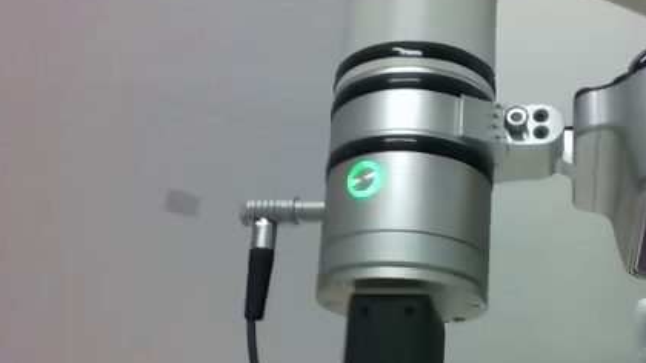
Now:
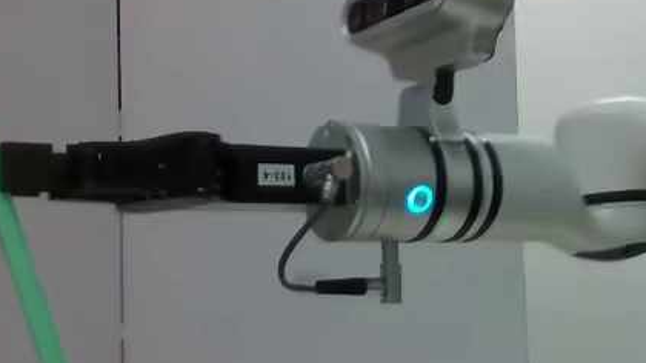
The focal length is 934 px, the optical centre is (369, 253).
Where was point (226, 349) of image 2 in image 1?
[87, 275]
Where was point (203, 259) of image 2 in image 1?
[63, 176]
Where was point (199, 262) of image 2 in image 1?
[57, 179]
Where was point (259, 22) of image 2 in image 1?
out of view
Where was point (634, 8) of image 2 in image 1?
out of view
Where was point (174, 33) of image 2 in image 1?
out of view
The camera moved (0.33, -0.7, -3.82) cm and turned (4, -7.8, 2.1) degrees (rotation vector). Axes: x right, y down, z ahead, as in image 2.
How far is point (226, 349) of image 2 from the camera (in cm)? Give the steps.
Match in image 1: (87, 275)
Lens distortion: small
With the camera's turn undone = (87, 275) rotated by (-4, 7.8, -2.1) degrees = (222, 347)
Disparity in x = 222 − 226 = -4 px, too small to triangulate
Depth by eye ≈ 91.5 cm
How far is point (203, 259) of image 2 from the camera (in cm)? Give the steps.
Match in image 1: (63, 176)
Lens distortion: small
With the camera's turn undone = (63, 176) rotated by (-4, 7.8, -2.1) degrees = (198, 252)
Disparity in y = 252 − 259 = -7 px, too small to triangulate
Depth by eye ≈ 92.5 cm
